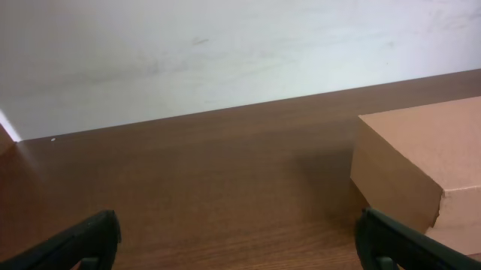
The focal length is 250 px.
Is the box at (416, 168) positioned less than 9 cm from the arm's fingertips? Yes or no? No.
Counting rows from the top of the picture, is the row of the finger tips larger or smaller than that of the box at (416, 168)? Larger.
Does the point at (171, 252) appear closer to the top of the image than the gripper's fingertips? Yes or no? No.
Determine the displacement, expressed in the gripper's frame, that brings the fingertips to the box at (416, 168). Right by 15.3 cm, then down by 4.6 cm, then forward by 10.5 cm.
